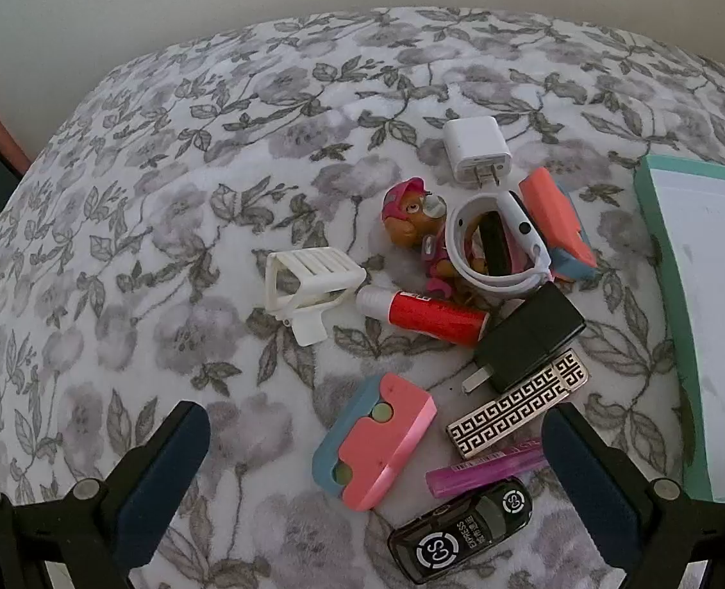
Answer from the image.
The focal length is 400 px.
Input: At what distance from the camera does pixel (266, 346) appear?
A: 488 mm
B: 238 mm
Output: B
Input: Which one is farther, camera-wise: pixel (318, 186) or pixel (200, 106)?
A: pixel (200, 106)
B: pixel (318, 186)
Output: A
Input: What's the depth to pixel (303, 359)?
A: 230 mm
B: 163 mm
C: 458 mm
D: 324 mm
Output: A
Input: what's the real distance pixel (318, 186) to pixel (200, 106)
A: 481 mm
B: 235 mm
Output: B
